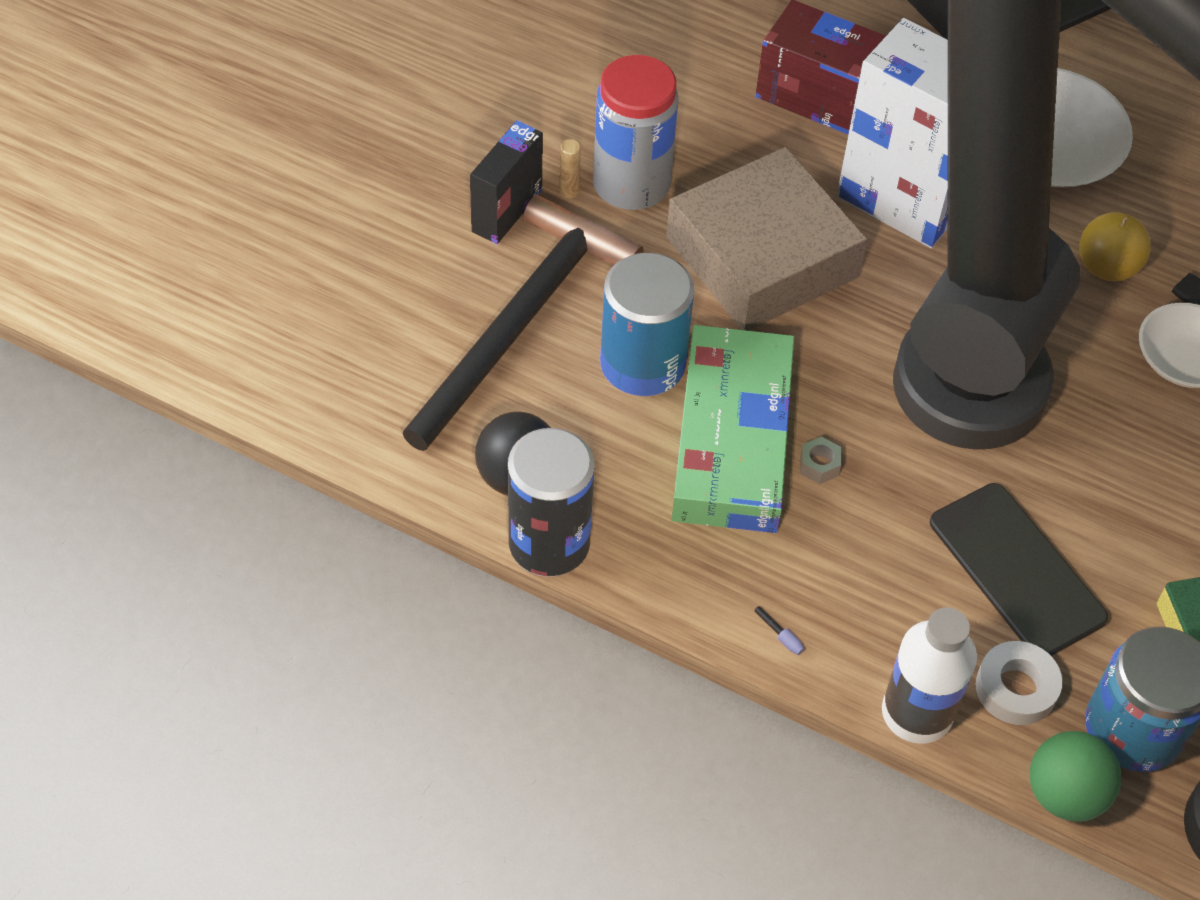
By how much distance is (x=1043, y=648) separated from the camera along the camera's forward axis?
1.582m

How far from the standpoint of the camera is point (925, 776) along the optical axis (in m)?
1.543

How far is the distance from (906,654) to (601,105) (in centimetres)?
57.2

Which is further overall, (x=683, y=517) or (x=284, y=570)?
(x=284, y=570)

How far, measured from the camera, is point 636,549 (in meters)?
1.630

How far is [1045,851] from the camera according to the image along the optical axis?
2.174 metres

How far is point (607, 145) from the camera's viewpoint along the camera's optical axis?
5.809 ft

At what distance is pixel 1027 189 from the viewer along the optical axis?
149.1cm

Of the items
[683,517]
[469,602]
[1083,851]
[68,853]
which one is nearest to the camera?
[1083,851]

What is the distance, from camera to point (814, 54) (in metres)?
1.848

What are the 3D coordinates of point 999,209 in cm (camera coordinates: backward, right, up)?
(-150.3, 29.9, 18.0)

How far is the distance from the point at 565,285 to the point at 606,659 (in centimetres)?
63.7

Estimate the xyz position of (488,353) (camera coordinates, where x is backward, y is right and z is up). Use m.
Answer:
(-1.707, -0.095, 0.082)

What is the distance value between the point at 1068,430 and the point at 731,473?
1.003ft

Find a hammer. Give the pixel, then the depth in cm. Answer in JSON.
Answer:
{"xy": [518, 310], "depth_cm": 173.2}

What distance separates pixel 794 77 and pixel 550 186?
251 millimetres

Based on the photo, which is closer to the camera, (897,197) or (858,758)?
(897,197)

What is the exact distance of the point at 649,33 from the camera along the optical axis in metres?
1.962

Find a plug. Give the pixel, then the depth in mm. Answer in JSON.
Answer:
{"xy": [782, 633], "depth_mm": 1579}
